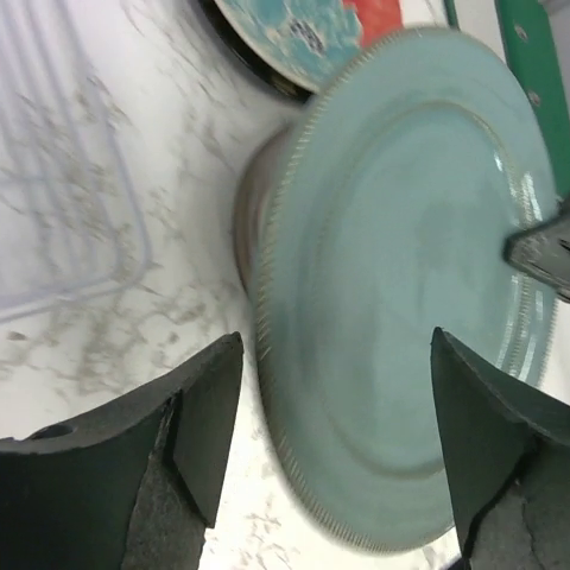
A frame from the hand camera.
the dish rack seen at column 50, row 225 left/right of gripper: left
viewer distance to the dish rack seen at column 50, row 225: 289 mm
sideways offset of the teal plate seen at column 417, row 163 from fingertips: 34 mm to the right
forward reach from fingertips to the teal plate seen at column 417, row 163: 84 mm
